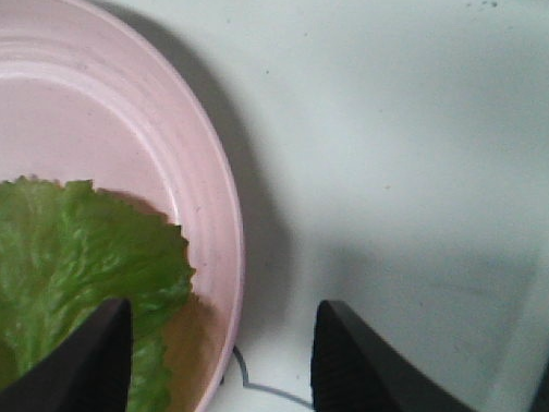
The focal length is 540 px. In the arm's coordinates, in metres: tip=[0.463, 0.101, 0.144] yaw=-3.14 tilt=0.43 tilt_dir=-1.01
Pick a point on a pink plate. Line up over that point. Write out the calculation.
Pink plate: pixel (9, 80)
Spot straight below the gripper: (274, 285)
Offset right in the image ~ -0.112 m
Offset up in the image ~ 0.079 m
Image right, in the arm's axes = (cos(yaw), sin(yaw)) = (cos(-3.14), sin(-3.14)) = (-1.000, -0.002)
Image up, in the arm's axes = (-sin(yaw), cos(yaw)) = (0.002, -1.000)
Move = offset right * image right + offset up * image up = -0.112 * (-1.000, -0.002) + 0.079 * (0.002, -1.000) = (0.112, -0.079) m
Goal = tip + move = (0.463, 0.101) + (0.112, -0.079) = (0.575, 0.022) m
Length of the move = sqrt(0.112**2 + (-0.079)**2) = 0.137 m
Lined up before the move (within 0.02 m)? 0.137 >= 0.02, so no
